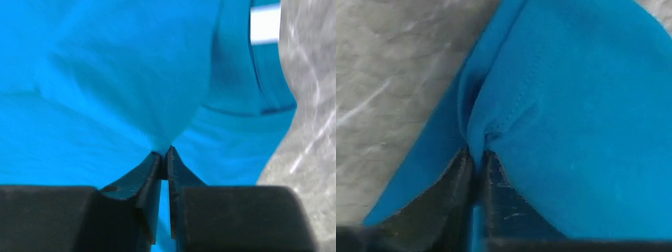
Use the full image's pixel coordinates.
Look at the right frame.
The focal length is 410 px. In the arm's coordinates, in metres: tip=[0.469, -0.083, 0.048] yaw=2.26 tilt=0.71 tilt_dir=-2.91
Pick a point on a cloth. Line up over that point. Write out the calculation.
Cloth: at (613, 97)
Where the gripper would land: (463, 140)
Gap right in the picture ~ 0.070 m
Gap up in the picture ~ 0.014 m
Picture right, in the arm's axes = (cos(yaw), sin(yaw)) = (cos(2.26), sin(2.26)) = (-0.636, 0.772)
Picture up, in the arm's axes = (-sin(yaw), cos(yaw)) = (-0.772, -0.636)
Move = gap right * picture right + gap up * picture up = 0.070 * (-0.636, 0.772) + 0.014 * (-0.772, -0.636) = (-0.055, 0.045) m
Target = tip + move = (0.469, -0.083) + (-0.055, 0.045) = (0.414, -0.038) m
Length of the move = sqrt((-0.055)**2 + 0.045**2) = 0.071 m
Lined up to begin with (within 0.02 m)? 0.071 >= 0.02, so no
